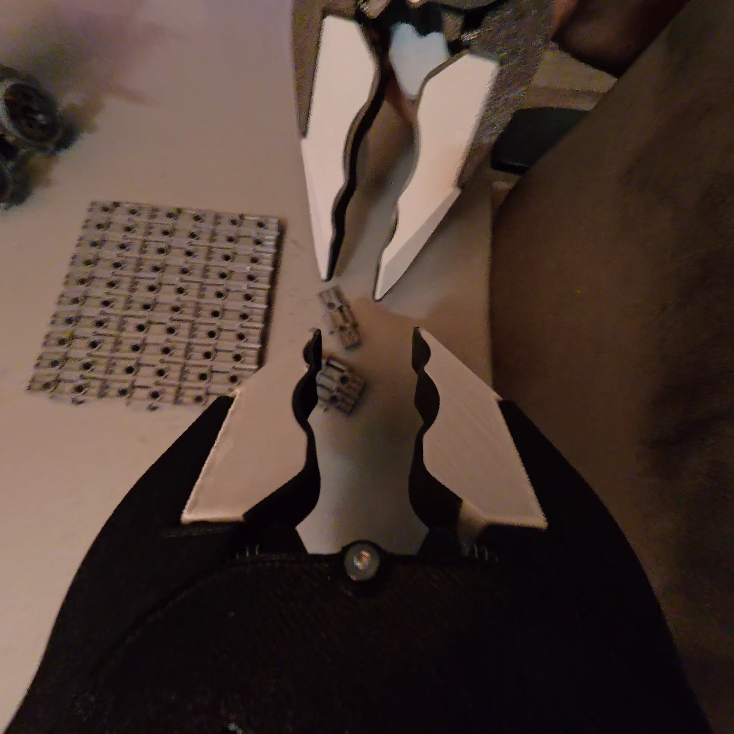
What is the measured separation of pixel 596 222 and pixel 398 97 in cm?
12.3

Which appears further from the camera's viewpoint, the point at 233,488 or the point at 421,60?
the point at 421,60

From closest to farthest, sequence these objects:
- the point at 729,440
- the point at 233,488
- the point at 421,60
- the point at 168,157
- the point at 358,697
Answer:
the point at 358,697 < the point at 233,488 < the point at 729,440 < the point at 421,60 < the point at 168,157

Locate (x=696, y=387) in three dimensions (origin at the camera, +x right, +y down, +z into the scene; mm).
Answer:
(129, 8, 121)

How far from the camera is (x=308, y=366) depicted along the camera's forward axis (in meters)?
0.108

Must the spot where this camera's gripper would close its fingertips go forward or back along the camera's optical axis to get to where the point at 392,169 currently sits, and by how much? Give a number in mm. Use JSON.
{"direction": "forward", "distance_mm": 58}

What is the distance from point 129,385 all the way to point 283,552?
0.153m

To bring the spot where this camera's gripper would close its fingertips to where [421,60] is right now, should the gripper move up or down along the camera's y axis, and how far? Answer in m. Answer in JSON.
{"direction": "up", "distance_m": 0.119}

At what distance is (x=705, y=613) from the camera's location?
112 mm

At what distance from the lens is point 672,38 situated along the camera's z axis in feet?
0.496

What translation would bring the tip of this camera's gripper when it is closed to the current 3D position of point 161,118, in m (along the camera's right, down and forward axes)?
(-0.141, -0.157, 0.059)

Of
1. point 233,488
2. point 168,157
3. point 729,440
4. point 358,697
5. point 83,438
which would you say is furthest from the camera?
point 168,157

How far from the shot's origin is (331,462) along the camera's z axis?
0.538 ft

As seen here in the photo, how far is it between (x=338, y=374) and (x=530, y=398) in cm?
10.4

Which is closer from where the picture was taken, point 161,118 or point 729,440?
point 729,440

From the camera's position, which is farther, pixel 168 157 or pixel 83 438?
pixel 168 157

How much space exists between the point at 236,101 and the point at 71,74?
11.8 cm

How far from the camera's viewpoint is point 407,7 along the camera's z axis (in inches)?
4.58

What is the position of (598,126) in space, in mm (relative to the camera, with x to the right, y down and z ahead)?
(130, -135, 173)

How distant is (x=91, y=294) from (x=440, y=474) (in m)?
0.211

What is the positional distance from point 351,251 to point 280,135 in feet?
0.336

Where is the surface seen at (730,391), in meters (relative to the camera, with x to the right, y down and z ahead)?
(0.131, 0.009, 0.111)

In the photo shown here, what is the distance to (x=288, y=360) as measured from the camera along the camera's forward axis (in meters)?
0.112

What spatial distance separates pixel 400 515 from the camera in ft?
0.521

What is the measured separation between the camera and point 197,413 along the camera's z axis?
0.167 m

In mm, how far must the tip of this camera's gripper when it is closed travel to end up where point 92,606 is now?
124

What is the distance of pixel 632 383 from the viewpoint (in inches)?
5.54
